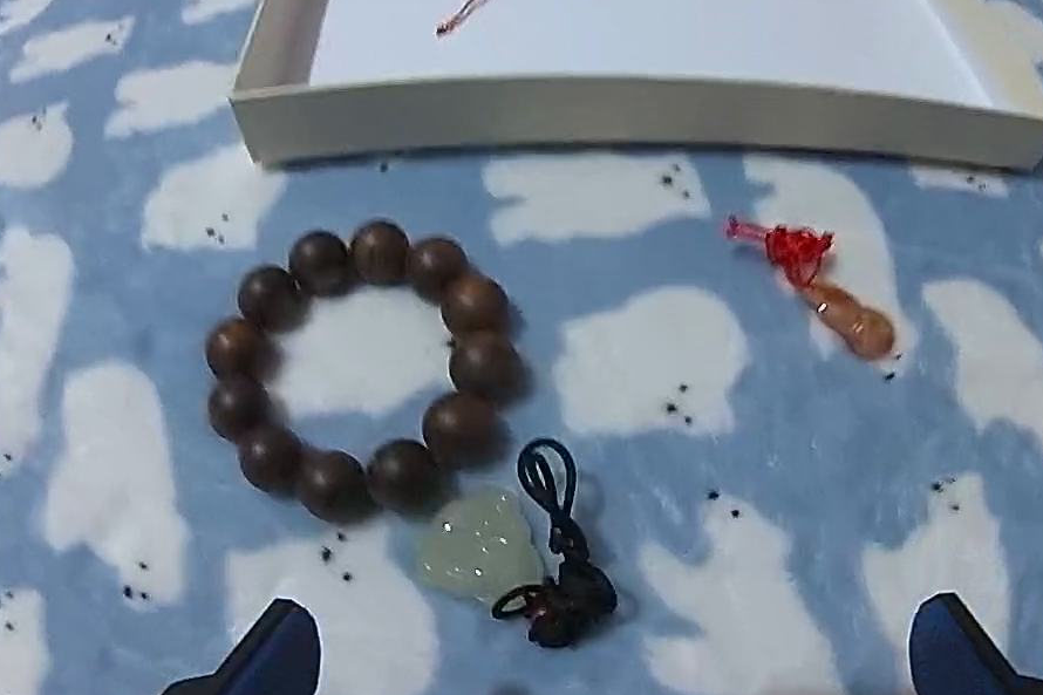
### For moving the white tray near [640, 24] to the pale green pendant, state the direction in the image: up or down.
Down

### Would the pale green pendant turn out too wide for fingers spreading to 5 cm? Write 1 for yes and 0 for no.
0

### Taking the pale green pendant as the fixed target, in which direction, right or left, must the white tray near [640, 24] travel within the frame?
Left

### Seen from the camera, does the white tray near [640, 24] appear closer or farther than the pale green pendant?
Farther

